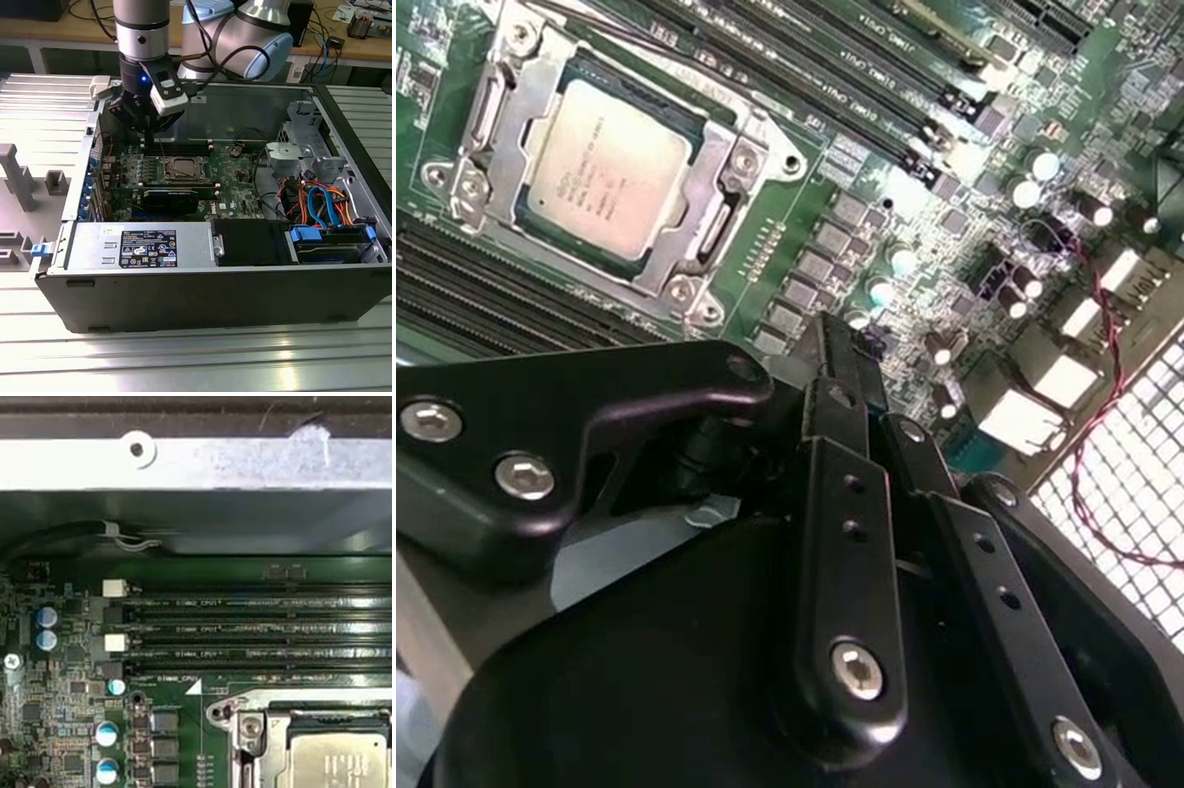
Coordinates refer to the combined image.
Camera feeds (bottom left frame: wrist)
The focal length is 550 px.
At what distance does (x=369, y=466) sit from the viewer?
7.7 cm

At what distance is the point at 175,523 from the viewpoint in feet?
0.576

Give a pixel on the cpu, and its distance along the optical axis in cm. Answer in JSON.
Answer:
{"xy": [336, 781], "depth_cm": 21.7}

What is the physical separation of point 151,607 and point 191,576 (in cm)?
2.0

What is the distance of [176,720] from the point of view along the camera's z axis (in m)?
0.213

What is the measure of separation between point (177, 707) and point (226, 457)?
159 mm

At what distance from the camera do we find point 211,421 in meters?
0.075

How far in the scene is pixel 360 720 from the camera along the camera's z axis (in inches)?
8.81

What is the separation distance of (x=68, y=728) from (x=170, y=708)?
0.137 feet

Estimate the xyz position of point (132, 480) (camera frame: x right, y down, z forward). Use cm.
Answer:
(-0.8, -1.5, 7.4)

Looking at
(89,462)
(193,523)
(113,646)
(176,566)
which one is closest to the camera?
(89,462)

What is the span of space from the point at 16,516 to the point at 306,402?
9.3 cm

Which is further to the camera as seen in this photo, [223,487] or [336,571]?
[336,571]

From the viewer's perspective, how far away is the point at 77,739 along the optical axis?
215mm

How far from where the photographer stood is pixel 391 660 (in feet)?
0.750

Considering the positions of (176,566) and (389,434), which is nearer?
(389,434)

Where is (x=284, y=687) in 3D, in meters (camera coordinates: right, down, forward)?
(0.035, 0.038, 0.224)

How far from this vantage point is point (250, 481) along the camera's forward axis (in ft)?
0.248
